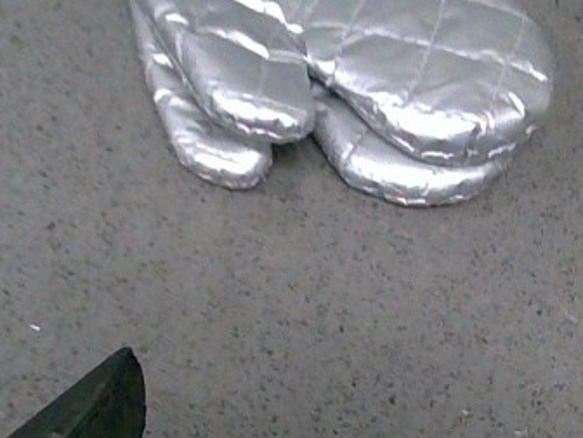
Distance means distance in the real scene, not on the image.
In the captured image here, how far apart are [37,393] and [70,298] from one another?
38mm

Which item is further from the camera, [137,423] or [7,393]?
[7,393]

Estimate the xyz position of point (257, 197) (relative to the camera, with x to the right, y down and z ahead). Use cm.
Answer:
(-1.4, -0.9, 30.6)

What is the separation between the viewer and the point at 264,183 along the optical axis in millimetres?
310

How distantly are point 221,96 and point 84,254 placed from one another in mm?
84

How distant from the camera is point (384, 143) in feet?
0.971

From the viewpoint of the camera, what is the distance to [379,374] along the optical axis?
26.7cm

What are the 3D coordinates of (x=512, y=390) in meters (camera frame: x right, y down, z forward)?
(0.088, 0.068, 0.267)

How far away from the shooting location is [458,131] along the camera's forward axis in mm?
274

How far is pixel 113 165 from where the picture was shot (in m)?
0.309

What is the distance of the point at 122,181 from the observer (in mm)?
305

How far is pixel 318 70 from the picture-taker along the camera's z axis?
297mm

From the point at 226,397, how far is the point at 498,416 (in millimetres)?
105

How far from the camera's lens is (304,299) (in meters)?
0.282

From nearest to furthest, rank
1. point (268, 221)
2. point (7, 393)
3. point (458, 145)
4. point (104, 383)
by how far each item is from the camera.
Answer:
1. point (104, 383)
2. point (7, 393)
3. point (458, 145)
4. point (268, 221)

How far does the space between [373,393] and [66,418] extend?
0.633 ft

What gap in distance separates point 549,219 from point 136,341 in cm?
18.8

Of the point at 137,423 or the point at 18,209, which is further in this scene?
the point at 18,209

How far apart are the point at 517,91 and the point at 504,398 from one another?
125 millimetres

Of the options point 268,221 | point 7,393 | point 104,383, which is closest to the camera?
point 104,383

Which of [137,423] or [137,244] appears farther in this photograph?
[137,244]

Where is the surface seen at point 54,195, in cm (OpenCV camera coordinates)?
(-9.8, -0.9, 29.9)

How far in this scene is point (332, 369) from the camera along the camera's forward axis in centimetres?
26.7
